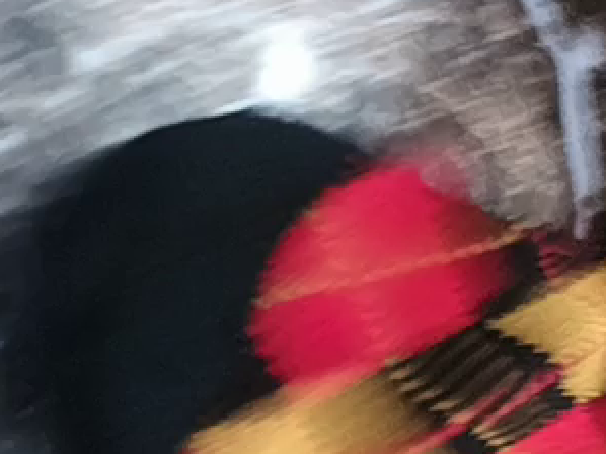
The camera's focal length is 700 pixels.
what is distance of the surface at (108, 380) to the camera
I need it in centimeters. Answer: 9.4 cm
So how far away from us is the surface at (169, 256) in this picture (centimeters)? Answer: 9.8 cm
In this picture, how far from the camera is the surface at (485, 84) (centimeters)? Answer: 13.1 cm
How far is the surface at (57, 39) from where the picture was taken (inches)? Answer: 3.8 in
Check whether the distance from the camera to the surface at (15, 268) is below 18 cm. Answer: yes
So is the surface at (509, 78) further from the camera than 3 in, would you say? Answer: yes
